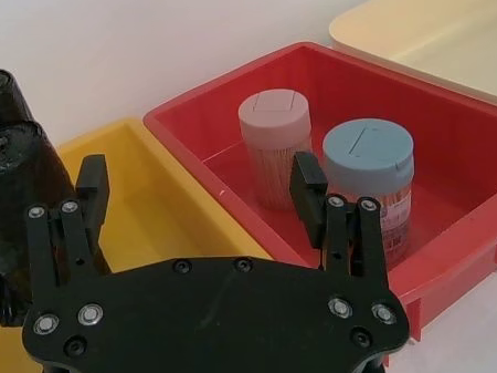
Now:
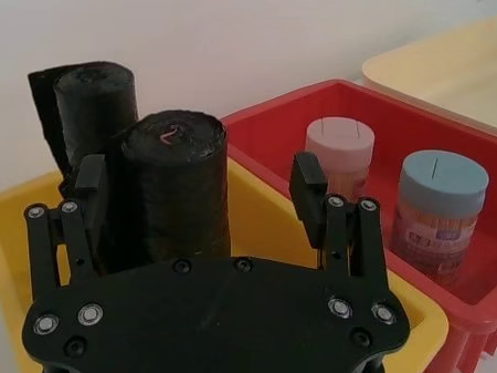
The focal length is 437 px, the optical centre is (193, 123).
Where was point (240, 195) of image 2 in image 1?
[171, 184]
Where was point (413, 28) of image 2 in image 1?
out of view
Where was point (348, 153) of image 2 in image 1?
[275, 130]
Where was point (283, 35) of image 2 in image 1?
[249, 2]
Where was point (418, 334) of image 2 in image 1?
hidden
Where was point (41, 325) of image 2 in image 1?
on the gripper
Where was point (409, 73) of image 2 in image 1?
[399, 22]
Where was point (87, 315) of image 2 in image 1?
on the gripper
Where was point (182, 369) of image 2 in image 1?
on the gripper
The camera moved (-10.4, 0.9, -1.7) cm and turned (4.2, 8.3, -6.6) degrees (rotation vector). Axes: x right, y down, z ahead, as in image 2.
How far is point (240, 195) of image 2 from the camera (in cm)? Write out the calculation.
Same point in image 1: (171, 184)
Lens distortion: small
Corrected for the turn = (171, 184) rotated by (-4.2, -8.3, 6.6) degrees = (97, 212)
Parallax in x = 97 - 240 = -143 px
Pixels from centre = 97 - 193 = -96 px
Depth = (focal length * move right - pixels from centre * move ahead) / parallax = (437 * (-10.4) - (-96) * (-1.7)) / (-143) = (-4544.8 - 163.2) / (-143) = -4708 / (-143) = 32.9 cm
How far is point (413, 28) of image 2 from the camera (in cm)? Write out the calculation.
Same point in image 1: out of view, so can't triangulate
Depth ~ 68.3 cm
